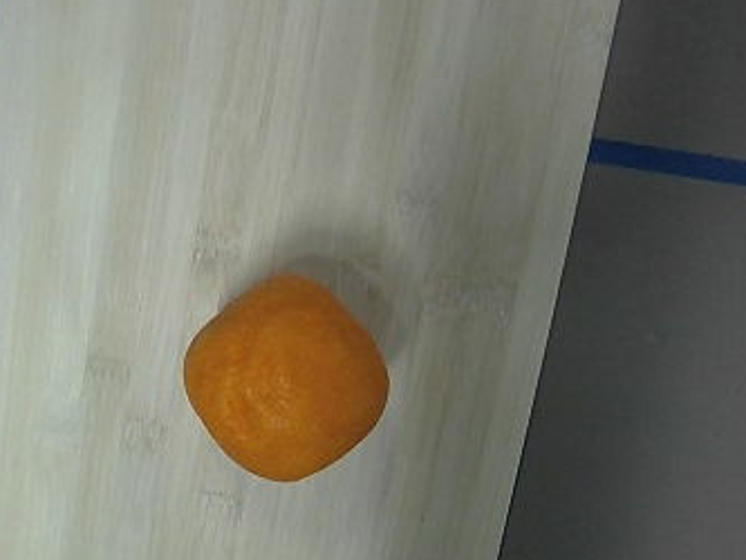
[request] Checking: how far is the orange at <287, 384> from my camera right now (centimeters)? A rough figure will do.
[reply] 37
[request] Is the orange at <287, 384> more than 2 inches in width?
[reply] Yep.
